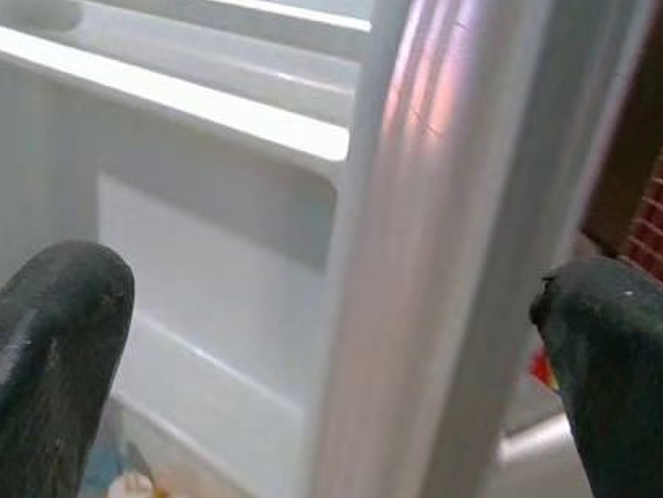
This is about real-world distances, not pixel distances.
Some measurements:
[INFO] Euclidean the spot at pixel (464, 124)–the spot at pixel (569, 10): 52mm.
[INFO] Euclidean the spot at pixel (130, 55)–the spot at pixel (149, 398): 207mm.
[INFO] Euclidean the spot at pixel (368, 62)–the spot at pixel (399, 203): 46mm.
[INFO] range to the spot at pixel (149, 398): 397mm.
[INFO] depth reading for the spot at pixel (388, 62): 197mm.
[INFO] depth of the spot at pixel (399, 203): 215mm.
[INFO] farther object (the spot at pixel (130, 55) | the spot at pixel (368, 62)): The spot at pixel (130, 55).
